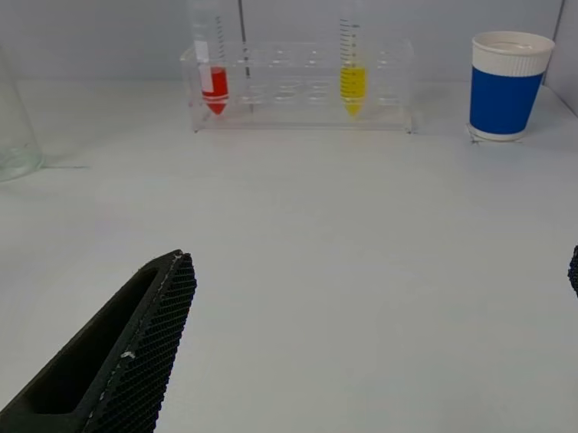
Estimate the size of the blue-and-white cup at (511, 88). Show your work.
True size ≈ 10.9 cm
Edge pixels: (510, 139), (514, 31)
Size in pixels = √((514 - 510)² + (139 - 31)²) = 108 px
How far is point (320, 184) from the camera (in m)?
0.447
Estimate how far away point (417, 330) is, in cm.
30.2
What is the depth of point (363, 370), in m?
0.277
